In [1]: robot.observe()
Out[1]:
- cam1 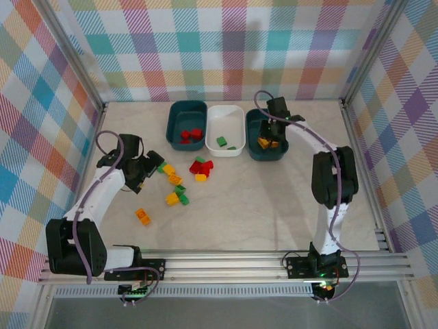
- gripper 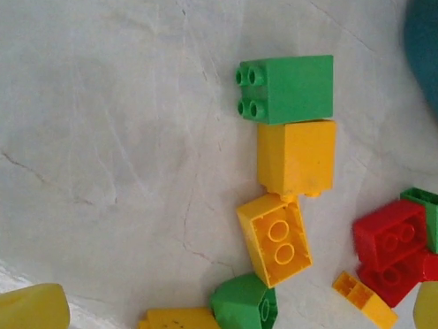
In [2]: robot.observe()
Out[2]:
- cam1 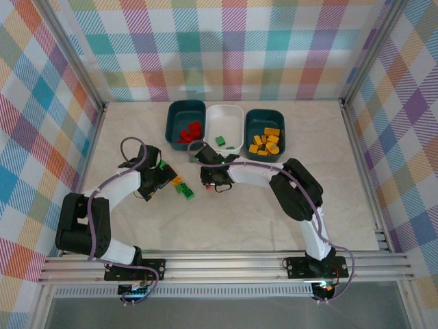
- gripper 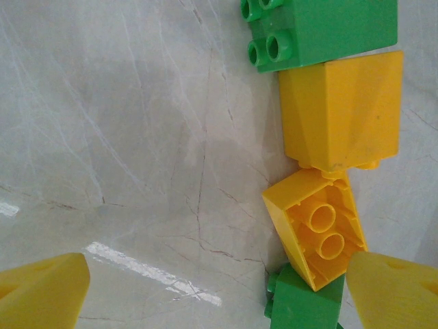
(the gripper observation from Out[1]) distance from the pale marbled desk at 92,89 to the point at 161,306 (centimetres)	13
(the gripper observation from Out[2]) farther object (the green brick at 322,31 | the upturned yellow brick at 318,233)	upturned yellow brick
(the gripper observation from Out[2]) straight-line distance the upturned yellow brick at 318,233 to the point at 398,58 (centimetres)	7
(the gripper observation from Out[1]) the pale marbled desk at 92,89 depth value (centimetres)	17
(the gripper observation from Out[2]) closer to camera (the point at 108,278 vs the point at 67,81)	point at 67,81
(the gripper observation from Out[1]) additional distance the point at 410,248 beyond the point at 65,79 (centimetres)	8
